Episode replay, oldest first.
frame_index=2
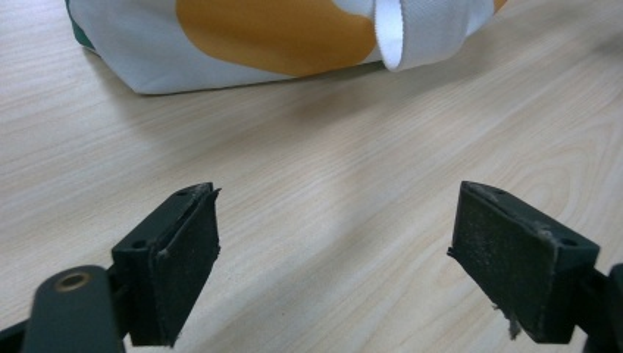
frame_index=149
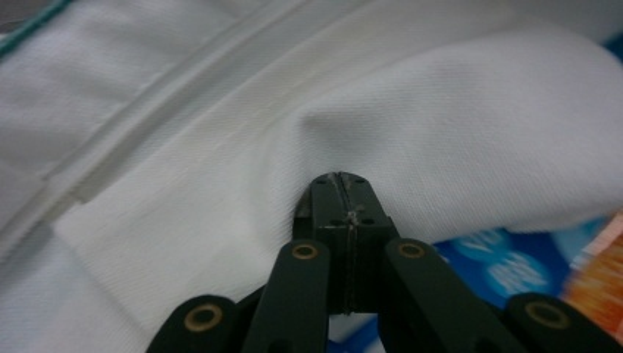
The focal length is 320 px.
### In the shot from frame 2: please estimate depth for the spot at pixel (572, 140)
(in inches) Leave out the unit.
8.5

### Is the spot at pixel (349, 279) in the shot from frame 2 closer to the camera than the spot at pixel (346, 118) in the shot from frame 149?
no

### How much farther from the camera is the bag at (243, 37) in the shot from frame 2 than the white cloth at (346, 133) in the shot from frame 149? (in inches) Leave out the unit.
2.2

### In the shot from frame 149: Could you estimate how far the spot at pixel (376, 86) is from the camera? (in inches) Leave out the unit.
4.2

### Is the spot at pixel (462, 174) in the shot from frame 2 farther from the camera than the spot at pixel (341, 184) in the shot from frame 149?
yes

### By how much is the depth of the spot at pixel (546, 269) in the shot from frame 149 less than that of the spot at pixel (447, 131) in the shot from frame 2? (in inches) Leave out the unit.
4.1

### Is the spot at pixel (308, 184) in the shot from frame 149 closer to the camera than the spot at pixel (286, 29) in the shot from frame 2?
yes

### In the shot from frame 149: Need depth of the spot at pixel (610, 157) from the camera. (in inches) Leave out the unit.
3.3

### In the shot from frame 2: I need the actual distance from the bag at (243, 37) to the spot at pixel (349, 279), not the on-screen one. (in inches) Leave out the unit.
5.1

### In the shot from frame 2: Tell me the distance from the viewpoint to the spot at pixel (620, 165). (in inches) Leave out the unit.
8.2

